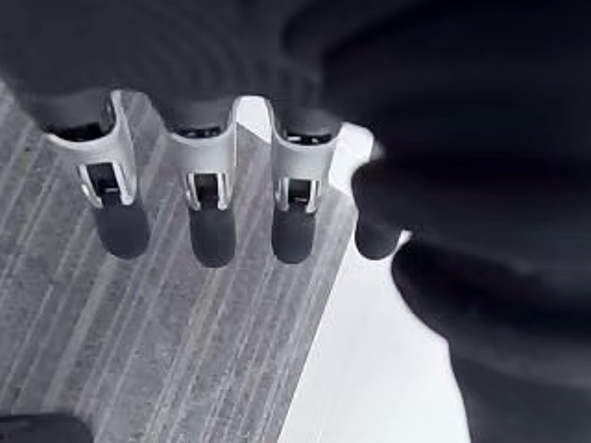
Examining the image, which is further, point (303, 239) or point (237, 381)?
point (237, 381)

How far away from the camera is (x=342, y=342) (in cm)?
64.7

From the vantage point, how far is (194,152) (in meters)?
0.170

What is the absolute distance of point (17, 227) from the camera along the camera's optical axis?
0.501m

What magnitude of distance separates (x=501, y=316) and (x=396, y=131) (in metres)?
0.022

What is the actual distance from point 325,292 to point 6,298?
0.331m

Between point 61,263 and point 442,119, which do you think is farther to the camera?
point 61,263

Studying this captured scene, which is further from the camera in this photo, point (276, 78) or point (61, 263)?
point (61, 263)

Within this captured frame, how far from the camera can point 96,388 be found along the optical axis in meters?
0.522

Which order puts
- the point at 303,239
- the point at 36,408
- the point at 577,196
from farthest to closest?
1. the point at 36,408
2. the point at 303,239
3. the point at 577,196

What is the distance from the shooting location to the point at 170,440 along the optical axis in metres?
0.549

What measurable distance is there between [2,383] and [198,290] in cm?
19.3

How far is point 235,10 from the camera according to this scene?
0.065 meters

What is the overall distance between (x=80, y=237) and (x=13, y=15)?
0.476 m

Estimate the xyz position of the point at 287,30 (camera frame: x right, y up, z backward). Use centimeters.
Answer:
(-0.1, 2.0, -6.4)

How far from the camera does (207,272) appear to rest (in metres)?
0.585

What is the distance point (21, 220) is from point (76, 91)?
462 millimetres

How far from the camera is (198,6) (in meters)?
0.067

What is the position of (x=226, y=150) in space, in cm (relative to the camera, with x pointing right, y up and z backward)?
(-2.1, 2.1, -17.6)

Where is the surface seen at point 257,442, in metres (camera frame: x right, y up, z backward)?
(-0.041, -0.239, -0.583)

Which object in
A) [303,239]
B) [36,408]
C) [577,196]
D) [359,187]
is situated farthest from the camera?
[36,408]

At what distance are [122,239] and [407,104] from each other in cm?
15.6

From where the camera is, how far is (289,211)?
0.182 m
